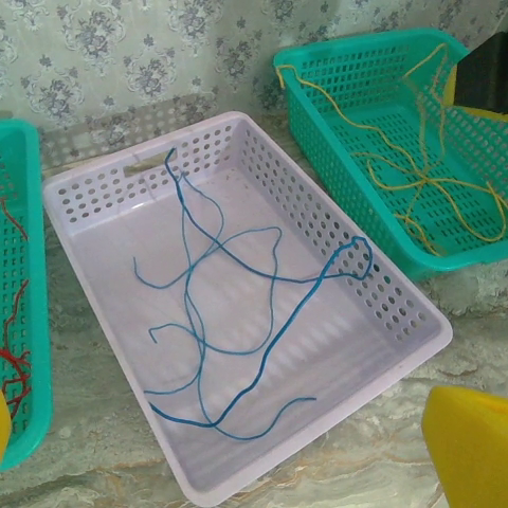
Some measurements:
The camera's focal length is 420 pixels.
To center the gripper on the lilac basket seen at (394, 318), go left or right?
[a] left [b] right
[b]
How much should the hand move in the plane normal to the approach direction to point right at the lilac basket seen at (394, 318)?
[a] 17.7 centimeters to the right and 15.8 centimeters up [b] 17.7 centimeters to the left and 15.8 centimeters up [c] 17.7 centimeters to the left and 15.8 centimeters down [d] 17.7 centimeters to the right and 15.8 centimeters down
[d]
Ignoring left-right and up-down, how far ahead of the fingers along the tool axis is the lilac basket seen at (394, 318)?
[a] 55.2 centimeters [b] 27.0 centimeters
[b]
